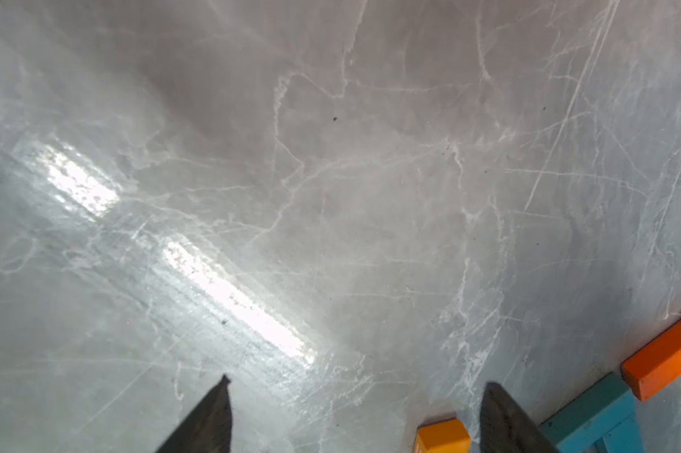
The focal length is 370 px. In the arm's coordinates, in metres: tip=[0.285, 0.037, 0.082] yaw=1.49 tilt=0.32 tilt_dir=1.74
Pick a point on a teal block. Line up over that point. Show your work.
Teal block: pixel (606, 403)
Where the gripper would land: (307, 259)
Gap right in the picture ≈ 0.193 m
Gap up in the picture ≈ -0.135 m
Picture right, in the arm's axes = (cos(yaw), sin(yaw)) = (cos(1.49), sin(1.49)) = (0.081, 0.997)
Picture up, in the arm's axes = (-sin(yaw), cos(yaw)) = (-0.997, 0.081)
Move = gap right × picture right + gap up × picture up = 0.193 × (0.081, 0.997) + (-0.135) × (-0.997, 0.081) = (0.150, 0.181) m
Goal = tip + move = (0.285, 0.037) + (0.150, 0.181) = (0.435, 0.218) m
Distance to move = √(0.150² + 0.181²) = 0.235 m
Lined up before moving (within 0.02 m)? 0.235 ≥ 0.02, so no
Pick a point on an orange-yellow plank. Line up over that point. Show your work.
Orange-yellow plank: pixel (443, 441)
Where the gripper would land: (307, 259)
Gap right in the picture ≈ 0.070 m
Gap up in the picture ≈ -0.121 m
Picture right, in the arm's axes = (cos(yaw), sin(yaw)) = (cos(1.49), sin(1.49)) = (0.081, 0.997)
Picture up, in the arm's axes = (-sin(yaw), cos(yaw)) = (-0.997, 0.081)
Move = gap right × picture right + gap up × picture up = 0.070 × (0.081, 0.997) + (-0.121) × (-0.997, 0.081) = (0.126, 0.060) m
Goal = tip + move = (0.285, 0.037) + (0.126, 0.060) = (0.411, 0.097) m
Distance to move = √(0.126² + 0.060²) = 0.140 m
Lined up before moving (within 0.02 m)? 0.140 ≥ 0.02, so no
